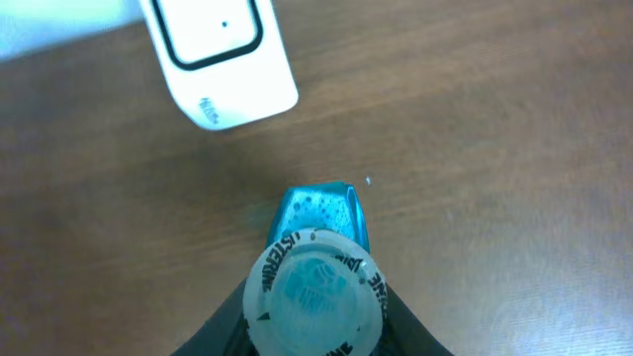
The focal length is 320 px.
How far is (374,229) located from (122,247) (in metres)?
0.221

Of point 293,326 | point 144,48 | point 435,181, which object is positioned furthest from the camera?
point 144,48

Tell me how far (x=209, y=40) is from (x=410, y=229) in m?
0.209

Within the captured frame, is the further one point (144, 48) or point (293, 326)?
point (144, 48)

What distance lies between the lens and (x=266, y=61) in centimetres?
22.8

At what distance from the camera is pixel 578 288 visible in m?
0.233

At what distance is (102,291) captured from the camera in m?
0.278

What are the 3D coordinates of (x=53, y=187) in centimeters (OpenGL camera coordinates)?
(-24.7, -1.0, -30.2)

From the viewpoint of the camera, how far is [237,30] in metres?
0.228

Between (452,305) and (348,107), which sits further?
(348,107)

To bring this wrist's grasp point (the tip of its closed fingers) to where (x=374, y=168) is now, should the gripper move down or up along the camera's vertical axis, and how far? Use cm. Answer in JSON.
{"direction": "up", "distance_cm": 4.2}

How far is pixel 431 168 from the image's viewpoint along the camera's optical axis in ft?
0.859

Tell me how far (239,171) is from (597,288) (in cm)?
28.9

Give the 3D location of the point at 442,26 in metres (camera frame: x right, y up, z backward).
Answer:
(0.114, 0.134, -0.282)

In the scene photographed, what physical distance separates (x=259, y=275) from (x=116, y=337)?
0.909 ft

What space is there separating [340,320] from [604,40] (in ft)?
1.107

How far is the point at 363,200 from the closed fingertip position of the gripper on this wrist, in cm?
17.5

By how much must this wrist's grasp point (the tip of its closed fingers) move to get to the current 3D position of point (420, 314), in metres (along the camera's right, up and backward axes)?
(0.082, -0.070, -0.149)

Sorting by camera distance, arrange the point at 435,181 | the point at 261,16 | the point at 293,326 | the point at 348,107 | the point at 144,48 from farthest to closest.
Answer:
the point at 144,48
the point at 348,107
the point at 435,181
the point at 261,16
the point at 293,326

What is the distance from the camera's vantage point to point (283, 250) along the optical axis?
7.2cm

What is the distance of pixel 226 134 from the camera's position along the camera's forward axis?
0.949ft

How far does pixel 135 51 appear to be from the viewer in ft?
1.041

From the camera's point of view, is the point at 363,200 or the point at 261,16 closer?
the point at 261,16

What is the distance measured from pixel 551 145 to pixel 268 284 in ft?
0.902

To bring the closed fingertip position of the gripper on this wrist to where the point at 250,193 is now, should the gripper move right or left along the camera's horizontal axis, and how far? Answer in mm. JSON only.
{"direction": "left", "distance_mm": 54}

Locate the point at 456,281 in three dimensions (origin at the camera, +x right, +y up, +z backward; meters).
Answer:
(0.109, -0.080, -0.244)

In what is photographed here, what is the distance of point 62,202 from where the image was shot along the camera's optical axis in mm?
299
